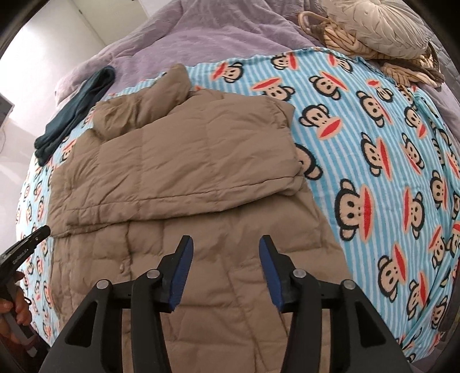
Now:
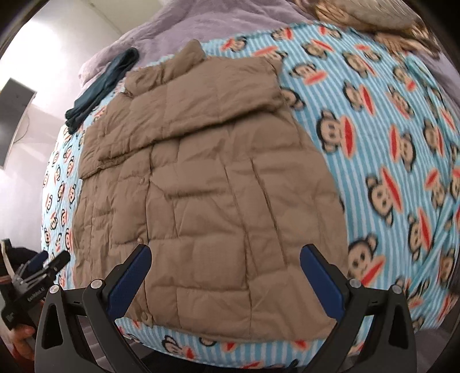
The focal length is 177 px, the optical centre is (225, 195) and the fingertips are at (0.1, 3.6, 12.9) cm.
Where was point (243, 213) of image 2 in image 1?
[253, 327]
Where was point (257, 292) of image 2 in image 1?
out of view
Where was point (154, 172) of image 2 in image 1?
[135, 259]
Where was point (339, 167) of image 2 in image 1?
[355, 255]
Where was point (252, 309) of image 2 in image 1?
out of view
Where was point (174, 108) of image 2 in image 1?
[153, 174]
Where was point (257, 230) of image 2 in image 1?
[268, 341]
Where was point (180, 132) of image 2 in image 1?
[163, 216]
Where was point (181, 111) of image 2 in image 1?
[163, 185]
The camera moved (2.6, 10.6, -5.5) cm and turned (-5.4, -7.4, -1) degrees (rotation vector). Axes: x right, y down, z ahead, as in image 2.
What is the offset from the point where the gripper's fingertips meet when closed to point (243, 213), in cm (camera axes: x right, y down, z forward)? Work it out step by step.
In image 1: (253, 327)
Lens distortion: too large to triangulate
Depth by eye: about 21.2 cm
Right of the camera: about 2.3 cm
Down from the camera: about 2.1 cm
Offset = (right, down, depth) - fingertips = (2.3, 2.1, 21.2) - (0.1, 3.6, 12.9) = (2.2, -1.5, 8.3) cm
Between the fingers? no
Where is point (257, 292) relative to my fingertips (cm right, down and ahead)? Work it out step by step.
In image 1: out of view, so can't triangulate
Depth by eye: about 18.6 cm
Right of the camera: about 3.8 cm
Down from the camera: about 11.5 cm
Offset = (right, down, depth) - fingertips = (3.8, 11.5, 18.6) - (0.1, 3.6, 12.9) = (3.7, 7.9, 5.7) cm
Between the fingers? no
